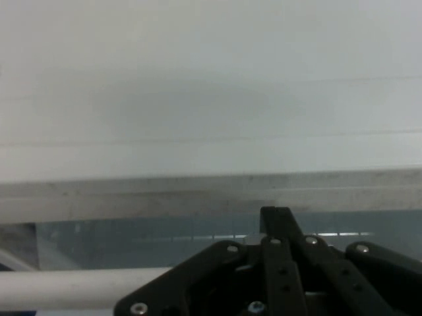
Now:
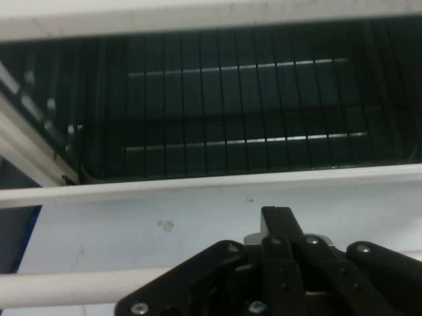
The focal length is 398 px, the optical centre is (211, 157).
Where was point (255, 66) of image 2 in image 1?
hidden
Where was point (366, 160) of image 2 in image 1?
hidden
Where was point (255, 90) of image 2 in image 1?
hidden
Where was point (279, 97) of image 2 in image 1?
hidden
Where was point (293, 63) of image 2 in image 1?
hidden
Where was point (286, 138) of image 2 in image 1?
hidden
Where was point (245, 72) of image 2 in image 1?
hidden
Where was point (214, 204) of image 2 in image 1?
hidden
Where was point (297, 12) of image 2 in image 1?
[318, 184]
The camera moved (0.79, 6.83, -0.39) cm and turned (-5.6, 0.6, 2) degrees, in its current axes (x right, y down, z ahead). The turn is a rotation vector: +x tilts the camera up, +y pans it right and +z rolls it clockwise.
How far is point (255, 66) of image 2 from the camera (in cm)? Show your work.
Same point in image 1: hidden, so can't triangulate
Estimated depth ~ 52.8 cm
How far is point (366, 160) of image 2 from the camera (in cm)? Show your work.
Same point in image 1: hidden, so can't triangulate
Estimated depth ~ 47.2 cm
